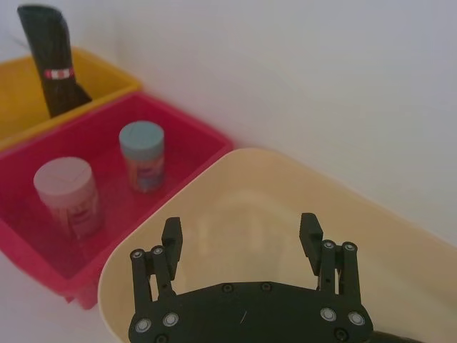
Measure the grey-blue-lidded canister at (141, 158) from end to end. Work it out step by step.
True span ≈ 8.8 cm
Edge pixels: (141, 121), (141, 191)
Span in pixels = 191 - 121 = 70 px
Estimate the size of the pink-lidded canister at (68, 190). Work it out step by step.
True span ≈ 8.5 cm
Edge pixels: (54, 159), (88, 233)
Span in pixels = sqrt((88 - 54)^2 + (233 - 159)^2) = 81 px
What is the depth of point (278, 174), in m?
0.343
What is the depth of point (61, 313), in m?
0.256
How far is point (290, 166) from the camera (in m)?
0.329
